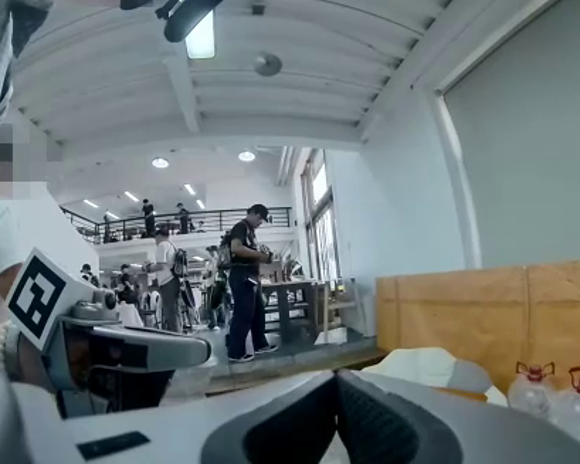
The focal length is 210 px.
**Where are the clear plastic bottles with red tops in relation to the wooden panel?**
The clear bottles are in front of the wooden panel, near its lower right part.

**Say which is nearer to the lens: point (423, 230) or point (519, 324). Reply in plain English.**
That would be point (519, 324).

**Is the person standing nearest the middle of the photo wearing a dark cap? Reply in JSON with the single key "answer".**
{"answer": "yes"}

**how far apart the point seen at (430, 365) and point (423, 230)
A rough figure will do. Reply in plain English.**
They're about 1.1 meters apart.

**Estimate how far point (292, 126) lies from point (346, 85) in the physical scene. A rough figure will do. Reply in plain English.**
0.7 meters or so.

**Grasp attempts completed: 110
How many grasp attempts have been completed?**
110 grasp attempts

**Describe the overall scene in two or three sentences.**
The view looks across a large, bright indoor hall with white walls and a high pale ceiling, where several people are standing around. Gripper parts fill the foreground, including a square black-and-white marker on the left. An upper level with a railing runs across the back, and a wooden panel stands on the right.

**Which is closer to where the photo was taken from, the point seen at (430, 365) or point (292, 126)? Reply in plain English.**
Should be the point seen at (430, 365).

